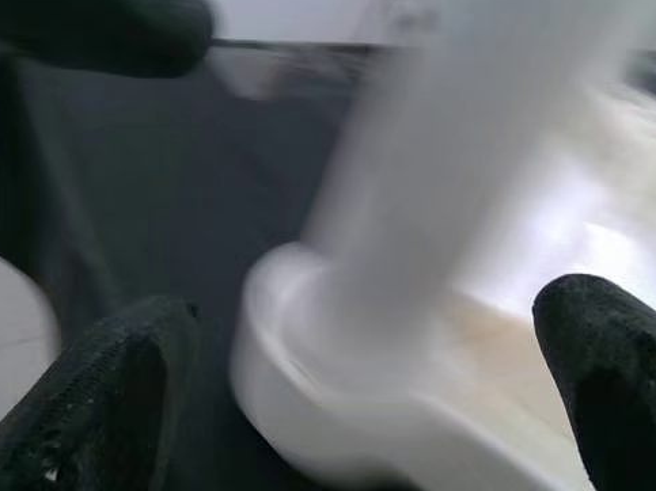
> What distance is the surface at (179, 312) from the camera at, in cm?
Roughly 9.5 centimeters
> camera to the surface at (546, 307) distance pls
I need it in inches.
Roughly 3.9 inches
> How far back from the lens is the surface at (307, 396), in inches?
Roughly 6.1 inches
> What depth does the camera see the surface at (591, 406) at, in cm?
Roughly 8.3 centimeters
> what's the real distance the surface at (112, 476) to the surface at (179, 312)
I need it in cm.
Roughly 3.1 centimeters
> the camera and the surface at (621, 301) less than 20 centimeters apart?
Yes
